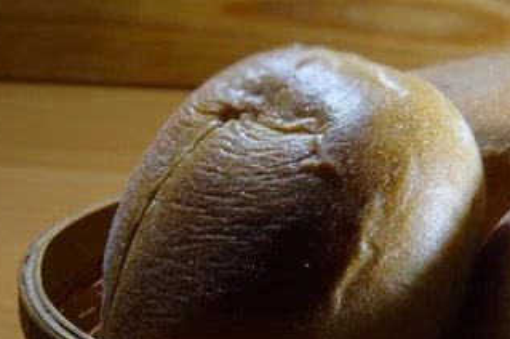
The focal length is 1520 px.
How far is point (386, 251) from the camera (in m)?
0.342
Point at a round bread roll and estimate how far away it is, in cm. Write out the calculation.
Pixel: (299, 232)
Edges: (101, 335), (472, 143)
Apparent span = sqrt((472 - 101)**2 + (335 - 143)**2) = 418 px
Actual span ~ 9.5 cm
Distance = focal length * actual span / apparent span = 1520 * 9.5 / 418 = 34.5 cm
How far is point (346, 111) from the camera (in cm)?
36.0
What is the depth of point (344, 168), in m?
0.346
